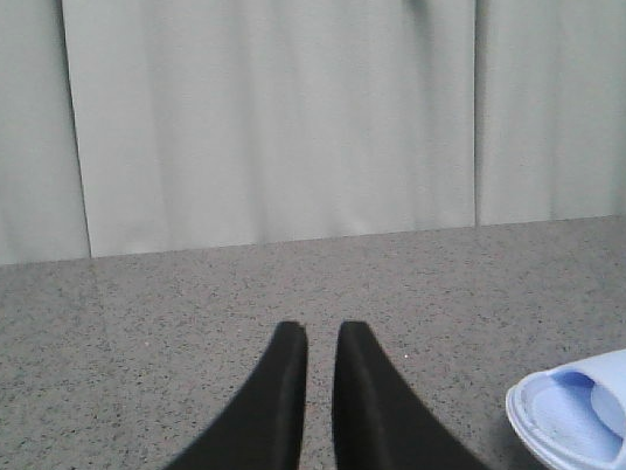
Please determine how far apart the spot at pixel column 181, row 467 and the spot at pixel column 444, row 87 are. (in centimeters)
59.9 cm.
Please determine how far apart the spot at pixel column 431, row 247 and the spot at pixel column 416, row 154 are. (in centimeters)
10.8 cm.
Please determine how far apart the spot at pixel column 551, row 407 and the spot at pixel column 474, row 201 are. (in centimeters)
37.4 cm.
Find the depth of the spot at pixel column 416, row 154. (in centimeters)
64.7 cm.
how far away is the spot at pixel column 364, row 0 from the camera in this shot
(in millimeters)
574 mm.
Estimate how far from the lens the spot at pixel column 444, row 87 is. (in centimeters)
61.5 cm.
